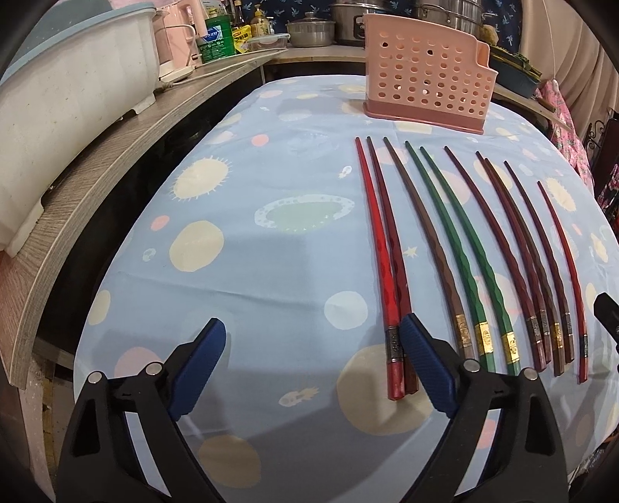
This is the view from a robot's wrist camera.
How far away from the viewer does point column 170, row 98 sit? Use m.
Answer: Its depth is about 0.263 m.
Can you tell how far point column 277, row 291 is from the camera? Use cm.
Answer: 14.0 cm or so.
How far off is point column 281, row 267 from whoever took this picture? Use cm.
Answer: Somewhere near 15.0 cm.
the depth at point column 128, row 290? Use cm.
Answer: Roughly 14.6 cm from the viewpoint.
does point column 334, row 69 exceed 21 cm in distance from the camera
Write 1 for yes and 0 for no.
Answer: 1
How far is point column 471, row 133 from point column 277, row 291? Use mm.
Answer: Close to 323 mm.
